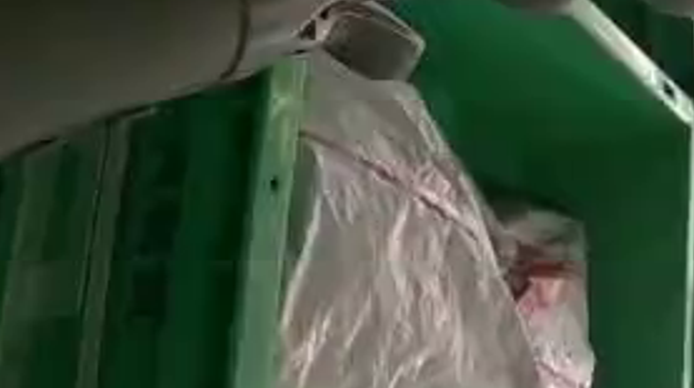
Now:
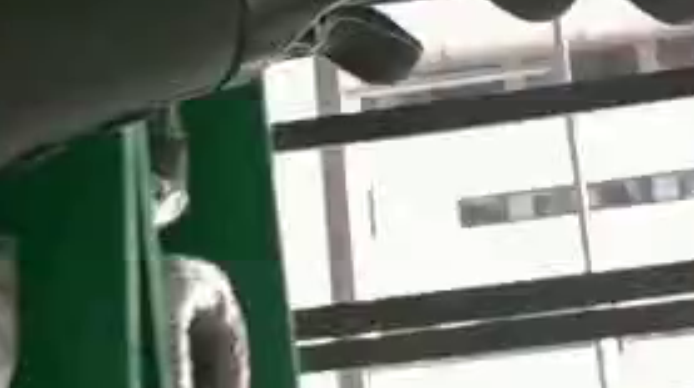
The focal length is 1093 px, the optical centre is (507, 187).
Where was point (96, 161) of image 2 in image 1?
[660, 157]
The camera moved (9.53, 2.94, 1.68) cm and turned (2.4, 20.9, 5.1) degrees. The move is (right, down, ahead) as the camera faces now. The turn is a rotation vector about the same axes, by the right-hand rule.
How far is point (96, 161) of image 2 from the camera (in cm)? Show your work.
In image 1: (660, 157)
Lens distortion: small
Corrected for the turn = (660, 157) rotated by (-2.4, -20.9, -5.1) degrees = (255, 208)
Disparity in x = 255 - 96 = 159 px
Pixels from centre = 255 - 507 = -252 px
Depth = (focal length × move right - pixels from centre × move ahead) / disparity = (1093 × 9.53 - (-252) × 1.68) / 159 = (10416.29 - (-423.36)) / 159 = 10839.65 / 159 = 68.2 cm
